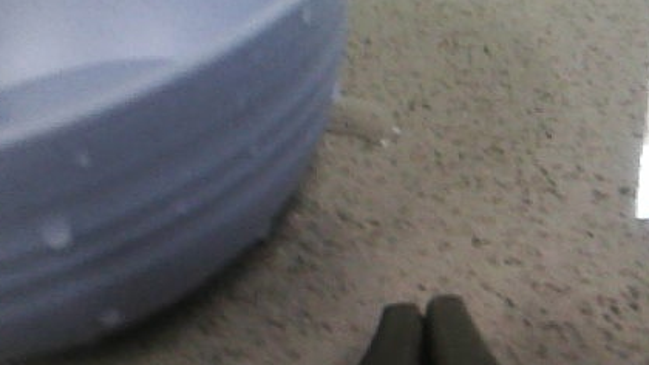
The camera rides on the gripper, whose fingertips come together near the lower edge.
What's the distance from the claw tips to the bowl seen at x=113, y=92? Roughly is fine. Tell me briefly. Close to 6 centimetres.
